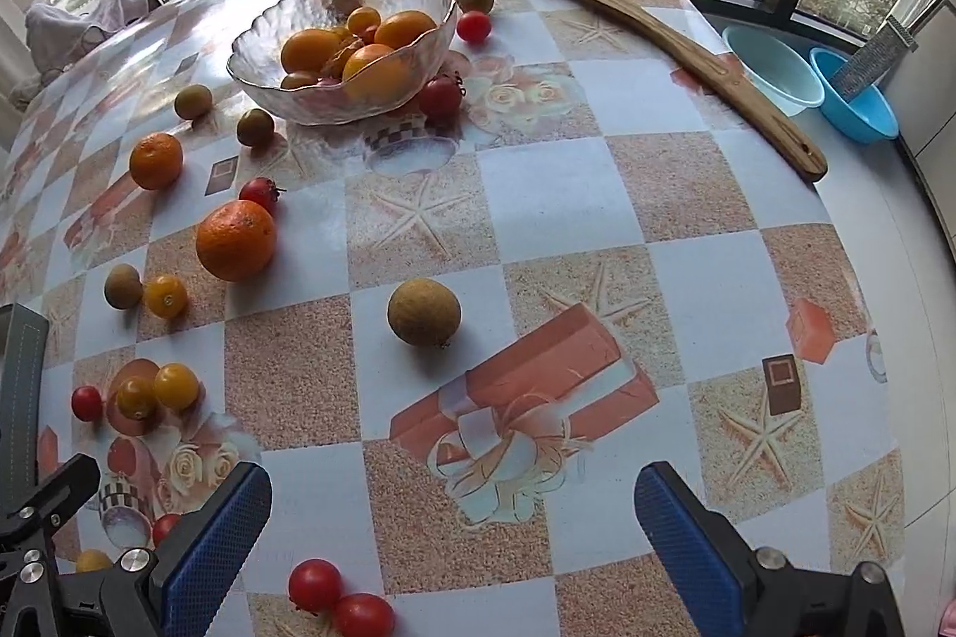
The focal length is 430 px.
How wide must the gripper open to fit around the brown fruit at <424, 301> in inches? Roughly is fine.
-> 1 inch
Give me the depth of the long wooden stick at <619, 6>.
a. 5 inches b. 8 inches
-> b
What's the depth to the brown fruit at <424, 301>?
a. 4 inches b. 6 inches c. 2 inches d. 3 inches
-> b
